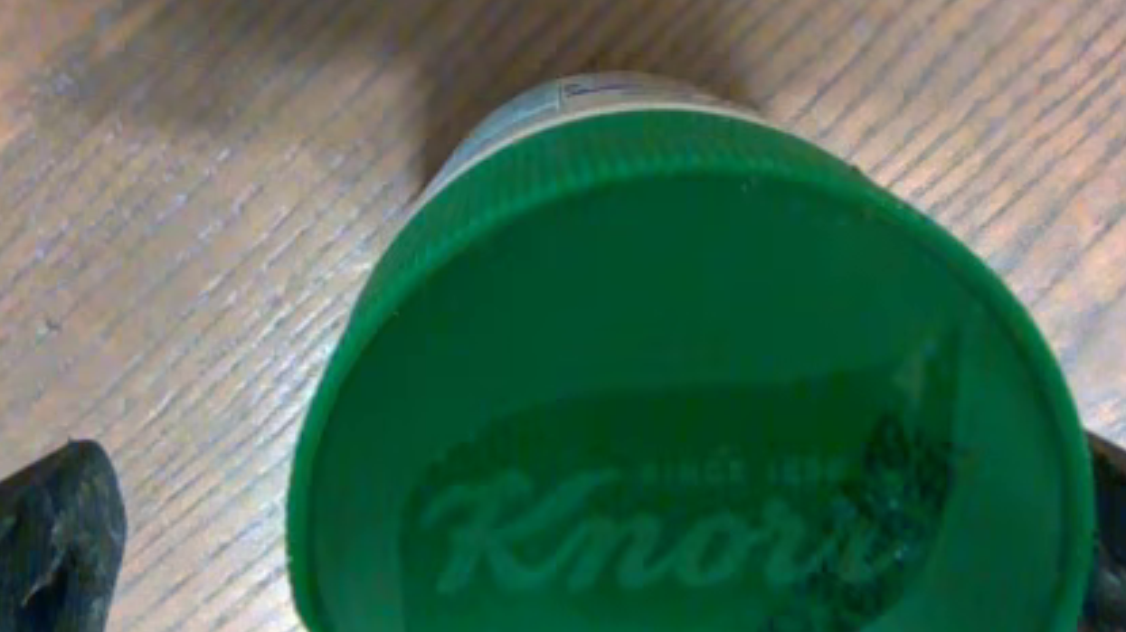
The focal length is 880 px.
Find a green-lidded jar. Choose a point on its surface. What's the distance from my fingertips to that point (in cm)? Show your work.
Where the fingertips would meet: pixel (546, 512), depth ≈ 9.5 cm
Green-lidded jar: pixel (693, 448), depth ≈ 7.4 cm
Ahead = object depth − fingertip depth = 7.4 − 9.5 = -2.1 cm
Right of the fingertips ≈ 1.2 cm
Down from the fingertips ≈ -1.3 cm
Total distance = √(ahead² + right² + down²) = √((-2.1)² + 1.2² + (-1.3)²) = 2.7 cm
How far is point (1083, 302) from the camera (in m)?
0.156
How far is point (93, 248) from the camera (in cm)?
15.4
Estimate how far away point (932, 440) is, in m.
0.075
